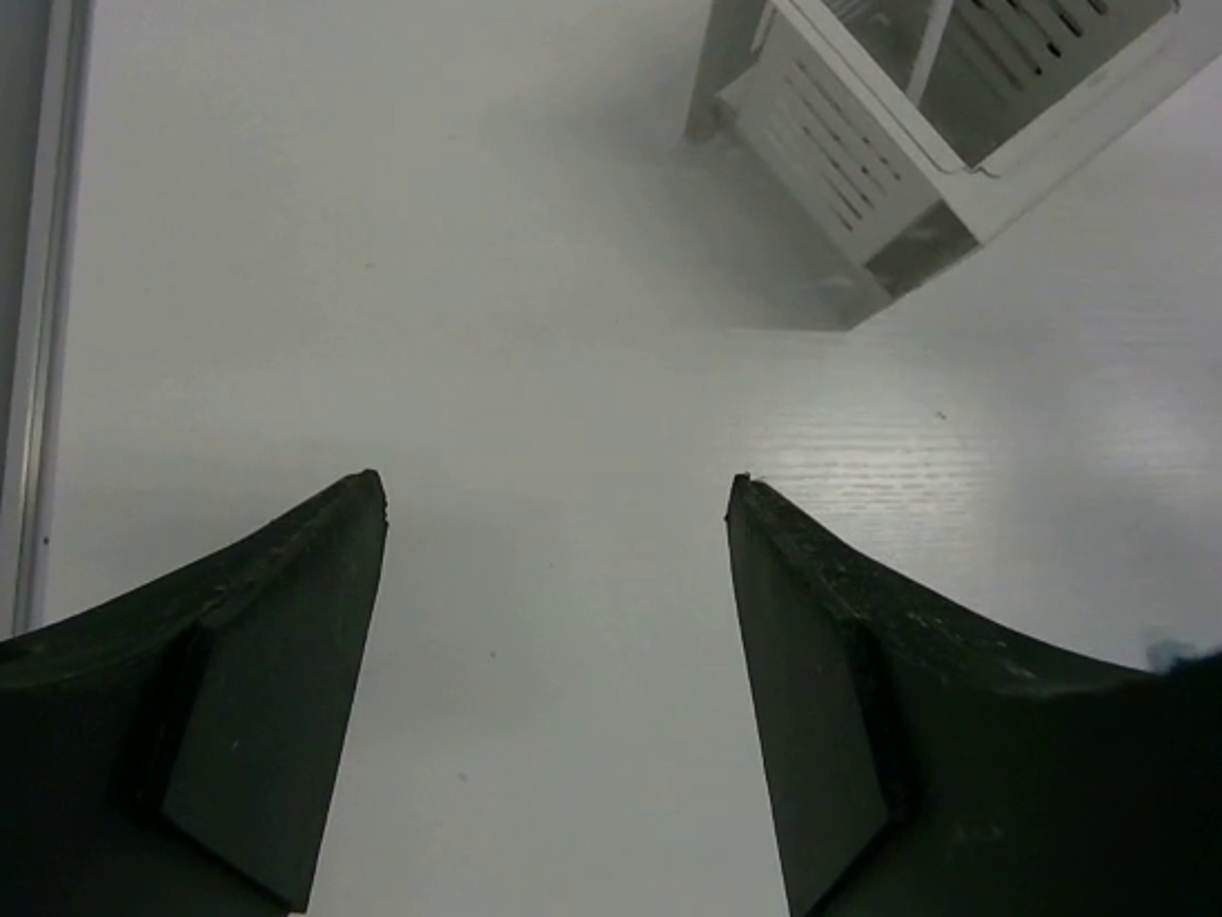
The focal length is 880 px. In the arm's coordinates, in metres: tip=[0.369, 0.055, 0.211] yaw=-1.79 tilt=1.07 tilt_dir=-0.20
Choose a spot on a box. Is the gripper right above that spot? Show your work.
Box: at (942, 96)
Going straight down, the gripper lands at: (594, 529)
Gap right in the picture ≈ 0.139 m
Gap up in the picture ≈ 0.165 m
Picture right, in the arm's axes = (cos(yaw), sin(yaw)) = (cos(-1.79), sin(-1.79)) = (-0.217, -0.976)
Picture up, in the arm's axes = (-sin(yaw), cos(yaw)) = (0.976, -0.217)
Move = gap right * picture right + gap up * picture up = 0.139 * (-0.217, -0.976) + 0.165 * (0.976, -0.217) = (0.131, -0.171) m
New position = tip + move = (0.369, 0.055) + (0.131, -0.171) = (0.500, -0.116) m
Length of the move = sqrt(0.131^2 + (-0.171)^2) = 0.215 m
Lined up (within 0.02 m)? 0.215 >= 0.02, so no
